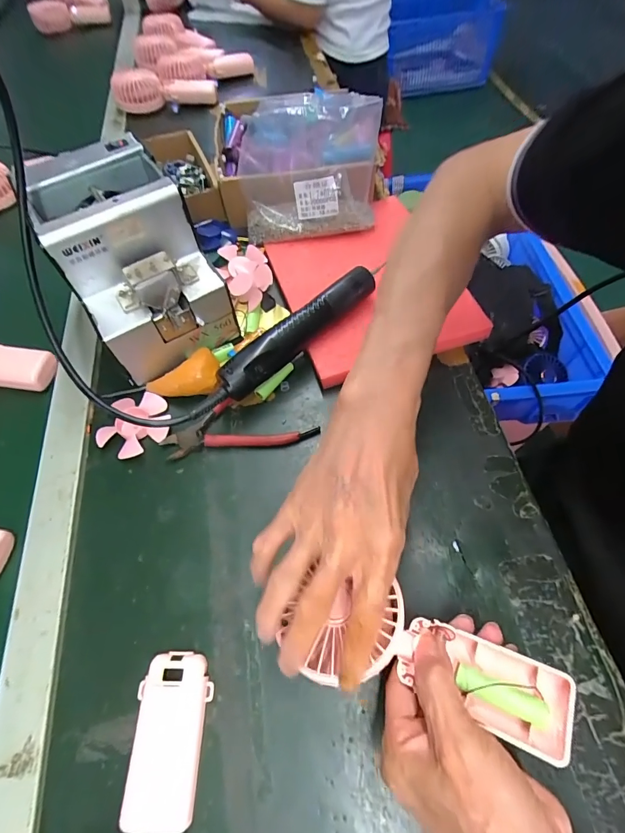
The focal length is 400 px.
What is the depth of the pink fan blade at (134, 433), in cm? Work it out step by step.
Endpoints: (96, 431), (168, 431)
Actual span ~ 7.3 cm
Span in the image = 168 - 96 = 72 px
Distance = focal length * actual span / span in the image = 400 * 7.3 / 72 = 40.6 cm
